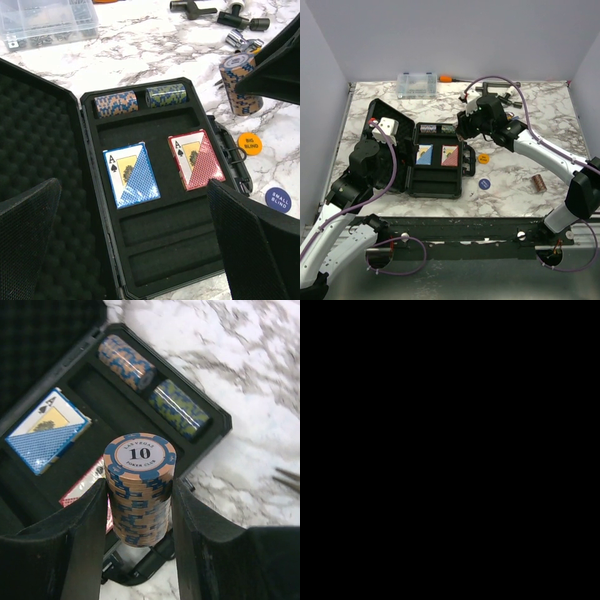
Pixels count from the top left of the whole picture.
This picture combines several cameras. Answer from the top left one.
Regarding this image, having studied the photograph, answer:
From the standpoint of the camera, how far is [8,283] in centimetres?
9.2

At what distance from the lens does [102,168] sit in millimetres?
370

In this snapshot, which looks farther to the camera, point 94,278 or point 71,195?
point 71,195

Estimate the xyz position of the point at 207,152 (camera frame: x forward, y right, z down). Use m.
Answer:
(0.397, 0.093, 0.005)

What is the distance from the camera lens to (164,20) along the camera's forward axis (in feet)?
1.991

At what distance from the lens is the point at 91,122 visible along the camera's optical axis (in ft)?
1.322

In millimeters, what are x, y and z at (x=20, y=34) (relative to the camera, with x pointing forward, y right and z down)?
(489, -263, -234)

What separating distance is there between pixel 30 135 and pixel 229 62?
273 mm

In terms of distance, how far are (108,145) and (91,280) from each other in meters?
0.204

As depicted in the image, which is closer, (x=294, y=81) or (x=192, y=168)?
(x=294, y=81)

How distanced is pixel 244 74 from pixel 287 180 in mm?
282

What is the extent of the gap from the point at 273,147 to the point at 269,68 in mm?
284

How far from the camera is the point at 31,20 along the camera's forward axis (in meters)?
0.511

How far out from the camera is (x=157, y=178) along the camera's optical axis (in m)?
0.375

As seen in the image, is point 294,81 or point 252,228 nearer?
point 252,228

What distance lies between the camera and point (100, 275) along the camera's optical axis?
313 millimetres

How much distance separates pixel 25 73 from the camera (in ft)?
1.120
